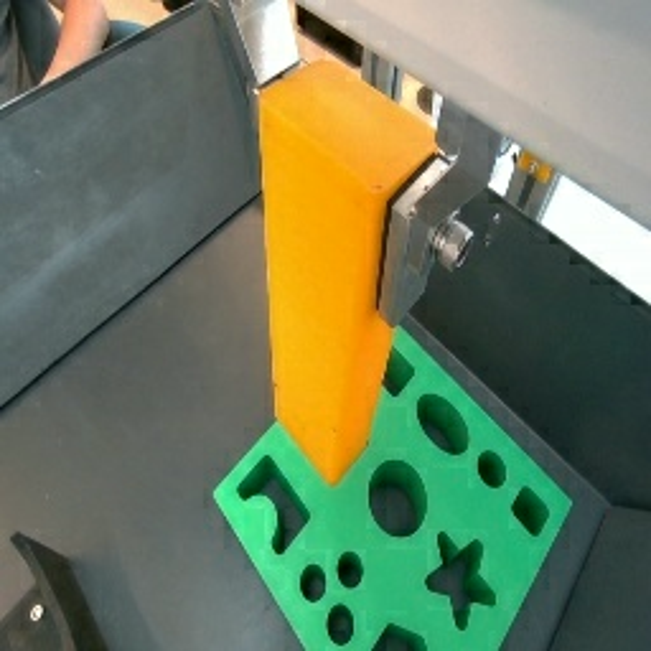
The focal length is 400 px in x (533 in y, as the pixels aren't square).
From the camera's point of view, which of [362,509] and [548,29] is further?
[362,509]

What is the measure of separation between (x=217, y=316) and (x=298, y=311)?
0.364 meters

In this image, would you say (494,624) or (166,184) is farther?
(166,184)

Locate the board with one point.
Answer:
(408, 522)

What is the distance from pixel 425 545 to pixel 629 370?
0.216m

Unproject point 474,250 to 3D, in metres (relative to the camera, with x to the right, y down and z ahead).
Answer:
(0.164, -0.059, 0.415)

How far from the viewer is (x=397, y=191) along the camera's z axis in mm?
106

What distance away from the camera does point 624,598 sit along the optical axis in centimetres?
33.0

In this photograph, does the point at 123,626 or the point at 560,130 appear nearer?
the point at 560,130

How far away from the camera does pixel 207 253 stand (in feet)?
1.797

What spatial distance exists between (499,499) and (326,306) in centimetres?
28.8

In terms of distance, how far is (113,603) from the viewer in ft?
1.189

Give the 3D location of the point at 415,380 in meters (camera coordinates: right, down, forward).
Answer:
(0.099, 0.042, 0.403)

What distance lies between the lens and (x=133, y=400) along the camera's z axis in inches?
17.82

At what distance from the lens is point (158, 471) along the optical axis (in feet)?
1.364

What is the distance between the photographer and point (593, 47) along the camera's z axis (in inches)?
2.24

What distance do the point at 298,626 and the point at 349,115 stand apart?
29.5 cm

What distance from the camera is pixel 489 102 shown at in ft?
0.231
